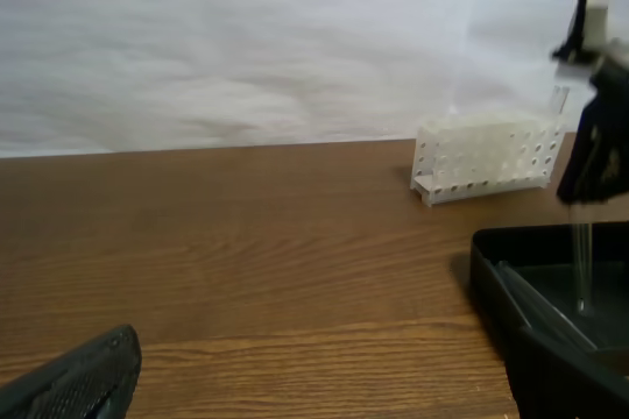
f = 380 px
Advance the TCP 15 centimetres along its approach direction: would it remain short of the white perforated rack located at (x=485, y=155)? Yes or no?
yes

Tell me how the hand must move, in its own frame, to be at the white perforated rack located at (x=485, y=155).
right 7.2 inches / down 2.5 inches / forward 14.2 inches

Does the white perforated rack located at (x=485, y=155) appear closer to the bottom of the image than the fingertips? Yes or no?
no

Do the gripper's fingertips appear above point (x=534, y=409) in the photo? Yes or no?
yes

